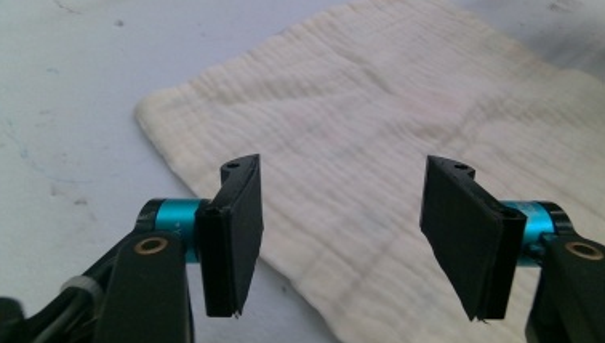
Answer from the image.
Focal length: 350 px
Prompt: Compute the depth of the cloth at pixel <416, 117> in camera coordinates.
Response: 231 millimeters

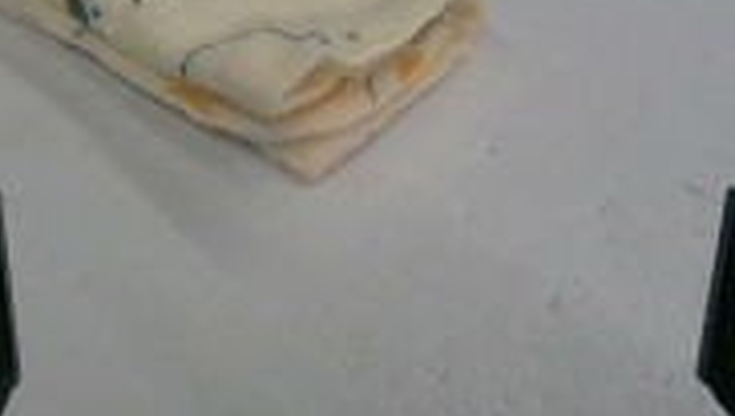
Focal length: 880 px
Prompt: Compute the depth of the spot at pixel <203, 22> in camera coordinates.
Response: 202 millimeters

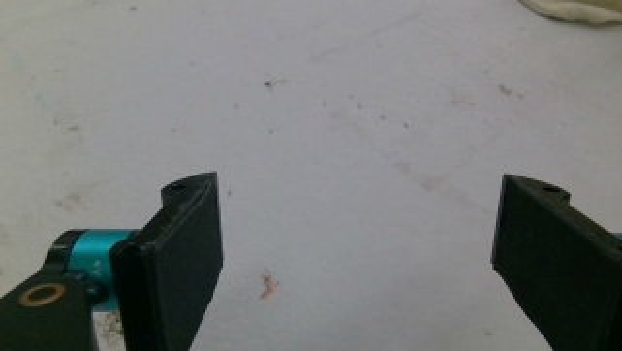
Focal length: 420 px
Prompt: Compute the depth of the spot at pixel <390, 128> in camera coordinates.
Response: 237 millimeters

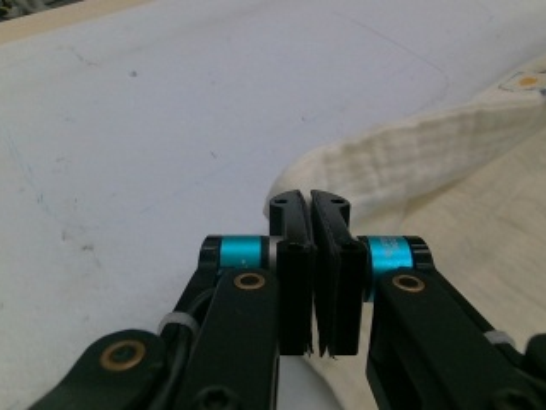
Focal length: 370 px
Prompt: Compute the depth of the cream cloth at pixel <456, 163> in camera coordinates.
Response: 193 millimeters

